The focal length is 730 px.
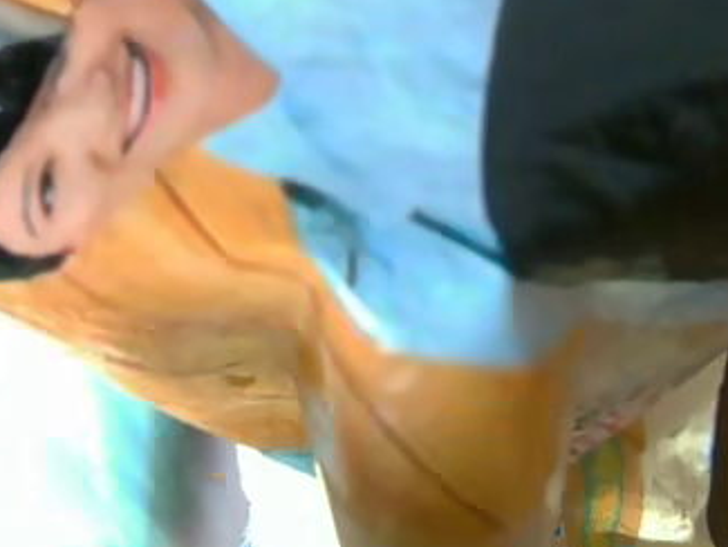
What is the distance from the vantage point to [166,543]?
0.183 metres

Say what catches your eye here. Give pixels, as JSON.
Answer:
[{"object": "bag", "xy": [395, 236]}]

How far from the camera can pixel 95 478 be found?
167 millimetres

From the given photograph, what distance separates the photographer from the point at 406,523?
5.2cm

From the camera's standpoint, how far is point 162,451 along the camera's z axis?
0.560 ft

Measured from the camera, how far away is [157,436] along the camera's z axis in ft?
0.554

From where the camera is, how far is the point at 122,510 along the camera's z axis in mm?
170

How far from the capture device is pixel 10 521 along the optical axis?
0.560 feet
